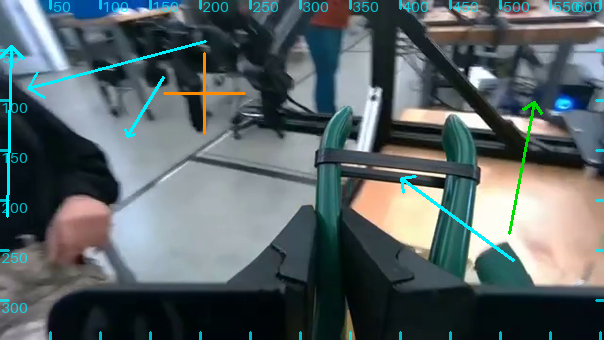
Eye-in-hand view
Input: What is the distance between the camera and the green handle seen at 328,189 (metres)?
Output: Approximately 0.100 meters.
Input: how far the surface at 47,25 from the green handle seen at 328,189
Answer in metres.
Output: Approximately 5.841 meters.
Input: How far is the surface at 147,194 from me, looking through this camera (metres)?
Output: Approximately 2.040 meters.
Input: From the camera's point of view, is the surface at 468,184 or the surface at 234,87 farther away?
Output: The surface at 234,87.
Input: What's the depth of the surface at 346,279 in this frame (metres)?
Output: Approximately 0.093 meters.
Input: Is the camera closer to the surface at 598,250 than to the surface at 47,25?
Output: Yes.
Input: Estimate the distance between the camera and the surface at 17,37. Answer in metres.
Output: Approximately 4.277 meters.
